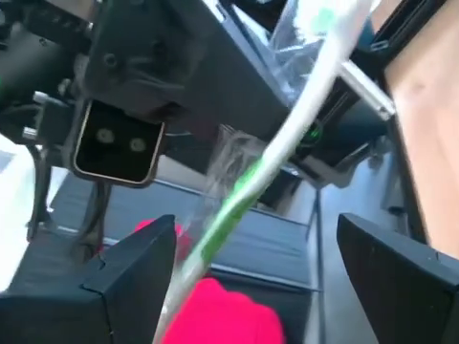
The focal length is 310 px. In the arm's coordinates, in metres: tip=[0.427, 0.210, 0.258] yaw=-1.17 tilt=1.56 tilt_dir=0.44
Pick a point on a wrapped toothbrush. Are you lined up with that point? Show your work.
Wrapped toothbrush: pixel (251, 192)
Where the gripper would land, going straight down: (262, 224)
Gap right in the picture ≈ 0.016 m (as if seen from straight overhead; perspective puts the point's pixel left of the landing spot)
Gap up in the picture ≈ -0.013 m (as if seen from straight overhead; perspective puts the point's pixel above the landing spot)
Picture right, in the arm's axes = (cos(yaw), sin(yaw)) = (cos(-1.17), sin(-1.17)) = (0.390, -0.921)
Picture up, in the arm's axes = (-sin(yaw), cos(yaw)) = (0.921, 0.390)
Move = gap right × picture right + gap up × picture up = 0.016 × (0.390, -0.921) + (-0.013) × (0.921, 0.390) = (-0.006, -0.020) m
Goal = tip + move = (0.427, 0.210) + (-0.006, -0.020) = (0.421, 0.190) m
Distance to move = √((-0.006)² + (-0.020)²) = 0.021 m
Lined up (within 0.02 m)? 0.021 ≥ 0.02, so no
